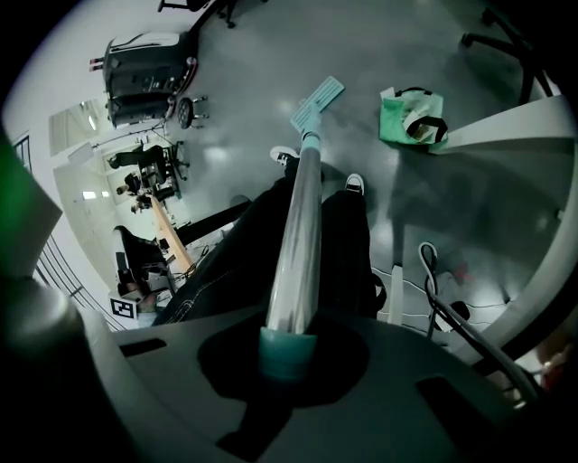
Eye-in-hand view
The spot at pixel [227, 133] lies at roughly 1001mm from the camera.
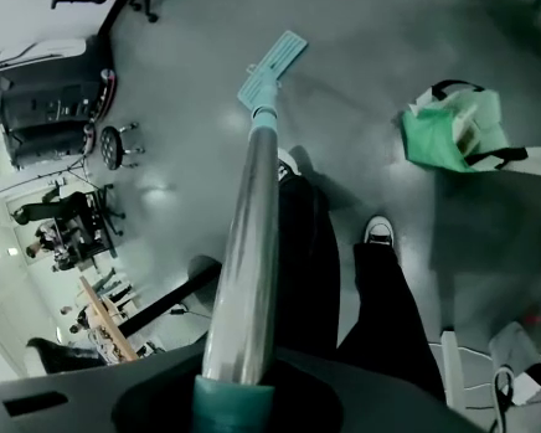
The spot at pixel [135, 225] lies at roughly 1618mm from the camera.
